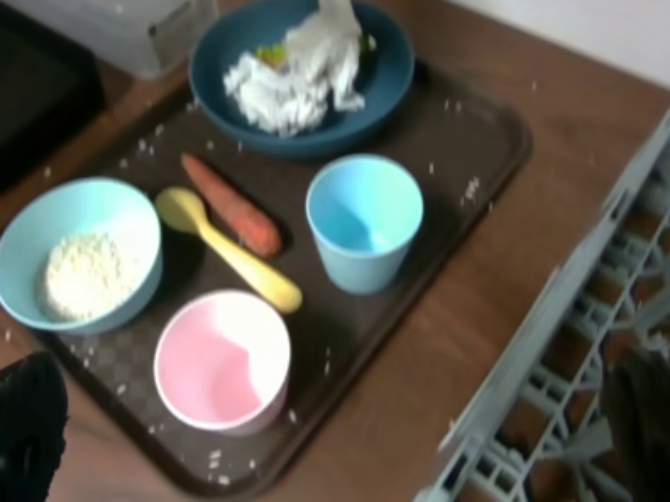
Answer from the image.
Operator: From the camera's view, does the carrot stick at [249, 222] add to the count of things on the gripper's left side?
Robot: Yes.
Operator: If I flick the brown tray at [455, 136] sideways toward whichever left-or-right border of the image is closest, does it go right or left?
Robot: Right.
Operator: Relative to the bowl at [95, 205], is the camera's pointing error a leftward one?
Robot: No.
